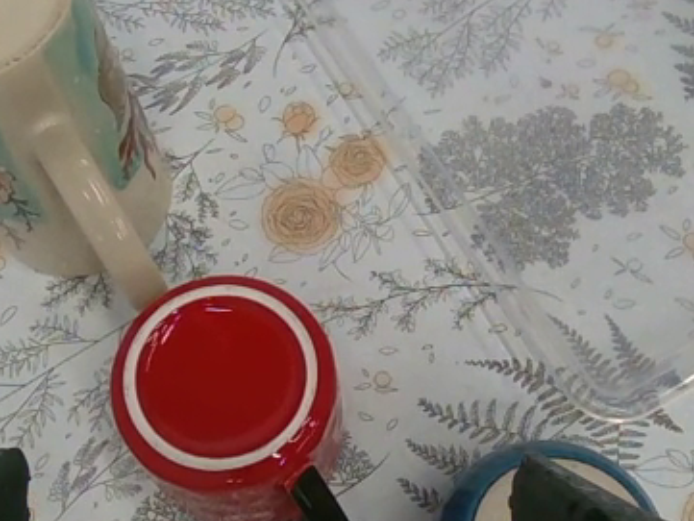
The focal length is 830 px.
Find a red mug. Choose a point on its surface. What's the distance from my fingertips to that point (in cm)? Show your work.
Where the fingertips would meet: pixel (262, 470), depth ≈ 14.9 cm
Red mug: pixel (227, 416), depth ≈ 28.9 cm
Forward = object depth - fingertip depth = 28.9 - 14.9 = 14.0 cm
Right of the fingertips ≈ -1.4 cm
Down from the fingertips ≈ -0.1 cm
Distance = √(forward² + right² + down²) = √(14.0² + (-1.4)² + (-0.1)²) = 14.1 cm
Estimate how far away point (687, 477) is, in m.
0.356
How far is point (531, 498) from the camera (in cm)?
13.7
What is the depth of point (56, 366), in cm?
39.1
